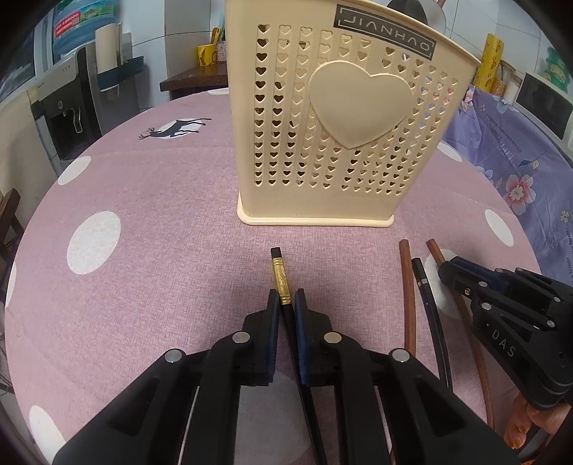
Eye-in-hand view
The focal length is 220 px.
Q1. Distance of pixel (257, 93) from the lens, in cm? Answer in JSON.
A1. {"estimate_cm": 8.6}

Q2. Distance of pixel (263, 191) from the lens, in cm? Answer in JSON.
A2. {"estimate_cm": 14.1}

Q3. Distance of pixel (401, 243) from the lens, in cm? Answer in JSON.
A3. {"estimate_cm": 16.3}

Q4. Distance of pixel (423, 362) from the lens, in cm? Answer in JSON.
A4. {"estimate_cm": 10.8}

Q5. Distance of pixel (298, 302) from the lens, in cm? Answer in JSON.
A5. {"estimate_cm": 10.8}

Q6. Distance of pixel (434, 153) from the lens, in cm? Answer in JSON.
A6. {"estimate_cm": 30.0}

